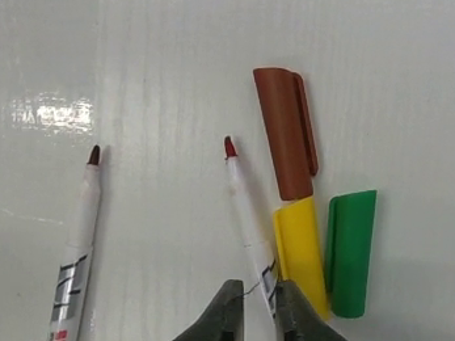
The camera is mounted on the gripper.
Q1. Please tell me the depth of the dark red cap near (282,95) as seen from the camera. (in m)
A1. The camera is 0.156 m from the dark red cap near (282,95).

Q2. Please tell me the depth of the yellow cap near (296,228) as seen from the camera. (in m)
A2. The camera is 0.165 m from the yellow cap near (296,228).

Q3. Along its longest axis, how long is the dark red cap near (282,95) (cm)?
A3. That's around 4.0 cm.

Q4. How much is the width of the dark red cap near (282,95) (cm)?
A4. About 1.4 cm across.

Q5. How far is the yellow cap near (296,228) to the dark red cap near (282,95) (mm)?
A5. Just about 42 mm.

